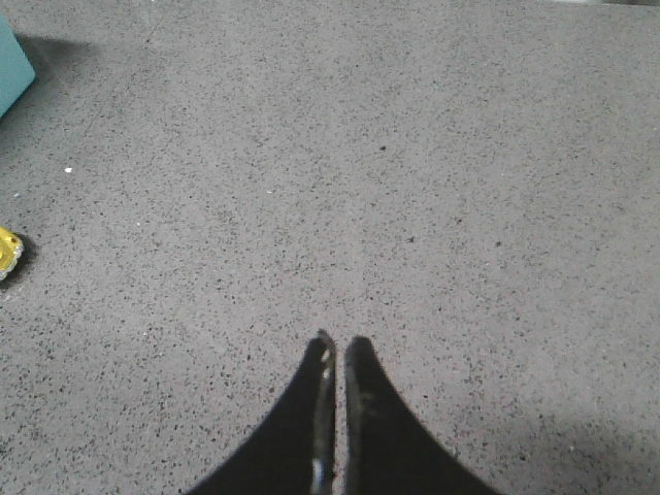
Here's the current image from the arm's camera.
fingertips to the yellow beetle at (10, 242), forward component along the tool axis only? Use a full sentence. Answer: The approach depth from the fingertips to the yellow beetle at (10, 242) is about 25.6 cm.
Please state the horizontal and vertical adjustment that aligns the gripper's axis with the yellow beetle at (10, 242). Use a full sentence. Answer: The gripper should go 23.6 cm to the left and 6.6 cm down.
